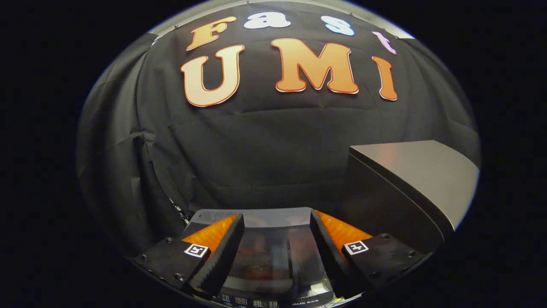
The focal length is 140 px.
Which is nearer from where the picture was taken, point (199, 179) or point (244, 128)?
point (244, 128)

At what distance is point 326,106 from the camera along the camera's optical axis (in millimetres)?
544

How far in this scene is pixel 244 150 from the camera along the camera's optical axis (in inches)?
24.57

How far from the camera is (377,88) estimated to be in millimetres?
495

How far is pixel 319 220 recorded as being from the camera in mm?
122

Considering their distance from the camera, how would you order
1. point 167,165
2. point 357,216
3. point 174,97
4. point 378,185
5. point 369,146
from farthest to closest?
point 167,165, point 174,97, point 369,146, point 357,216, point 378,185

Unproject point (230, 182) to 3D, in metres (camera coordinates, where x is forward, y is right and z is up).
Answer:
(0.694, -0.242, -0.133)

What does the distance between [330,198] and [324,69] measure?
773mm

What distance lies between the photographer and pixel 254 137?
0.601 metres

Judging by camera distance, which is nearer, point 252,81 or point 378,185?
point 378,185

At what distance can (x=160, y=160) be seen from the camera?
564 mm

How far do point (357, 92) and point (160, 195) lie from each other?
1.203 m

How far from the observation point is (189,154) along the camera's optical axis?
0.636 meters

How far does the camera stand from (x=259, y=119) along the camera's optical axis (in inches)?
22.42

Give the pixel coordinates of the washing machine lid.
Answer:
[273, 256]

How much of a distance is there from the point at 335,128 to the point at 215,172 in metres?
0.639

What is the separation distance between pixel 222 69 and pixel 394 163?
70.6 centimetres

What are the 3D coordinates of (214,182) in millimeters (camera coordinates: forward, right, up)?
(700, -341, -142)
